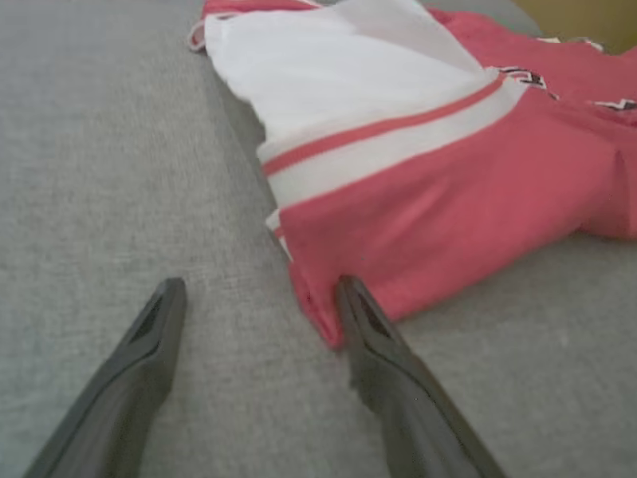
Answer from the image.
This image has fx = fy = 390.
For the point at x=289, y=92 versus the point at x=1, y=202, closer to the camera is the point at x=1, y=202.
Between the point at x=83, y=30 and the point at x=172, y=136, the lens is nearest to the point at x=172, y=136.
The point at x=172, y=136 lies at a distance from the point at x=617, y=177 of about 15 cm.
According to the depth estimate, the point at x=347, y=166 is 11 cm from the camera.
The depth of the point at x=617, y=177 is 15 cm.
